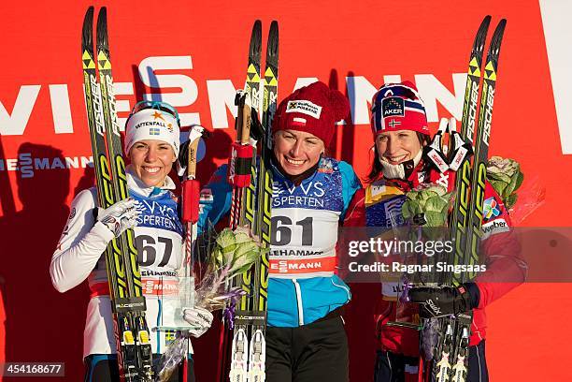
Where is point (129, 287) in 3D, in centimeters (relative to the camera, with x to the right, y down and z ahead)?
(-65, 40, 689)

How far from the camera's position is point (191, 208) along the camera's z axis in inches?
280

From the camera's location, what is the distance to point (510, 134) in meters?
9.27

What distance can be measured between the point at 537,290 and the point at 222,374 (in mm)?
2526

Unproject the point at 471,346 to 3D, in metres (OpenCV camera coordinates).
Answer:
(0.82, 0.69, 7.34)

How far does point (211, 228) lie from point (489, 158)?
1.79 m

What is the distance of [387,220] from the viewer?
7504 millimetres

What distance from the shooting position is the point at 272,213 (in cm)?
747

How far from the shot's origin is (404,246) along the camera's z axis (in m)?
7.14

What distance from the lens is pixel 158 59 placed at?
934cm

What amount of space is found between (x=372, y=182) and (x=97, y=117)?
1.34m

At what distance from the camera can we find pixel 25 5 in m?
9.34

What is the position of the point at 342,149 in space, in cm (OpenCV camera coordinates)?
(32, -24, 942)

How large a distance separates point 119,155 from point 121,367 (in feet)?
3.28

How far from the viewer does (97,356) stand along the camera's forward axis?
271 inches

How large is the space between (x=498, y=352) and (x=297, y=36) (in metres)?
2.10

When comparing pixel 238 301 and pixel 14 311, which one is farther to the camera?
pixel 14 311

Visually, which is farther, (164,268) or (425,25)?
(425,25)

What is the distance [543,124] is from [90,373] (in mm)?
3470

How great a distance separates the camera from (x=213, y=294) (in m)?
6.91

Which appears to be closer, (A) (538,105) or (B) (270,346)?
(B) (270,346)
